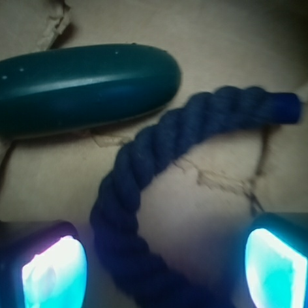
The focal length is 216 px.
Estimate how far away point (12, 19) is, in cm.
7.9
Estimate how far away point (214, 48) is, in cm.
9.0
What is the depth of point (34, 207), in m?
0.08
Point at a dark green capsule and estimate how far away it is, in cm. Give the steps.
Pixel: (73, 88)
Edge pixels: (66, 48), (79, 128)
Size in pixels = √((79 − 66)² + (128 − 48)²) = 81 px
True size ≈ 2.5 cm
Distance from the camera = focal length × true size / size in pixels = 216 × 2.5 / 81 = 6.7 cm
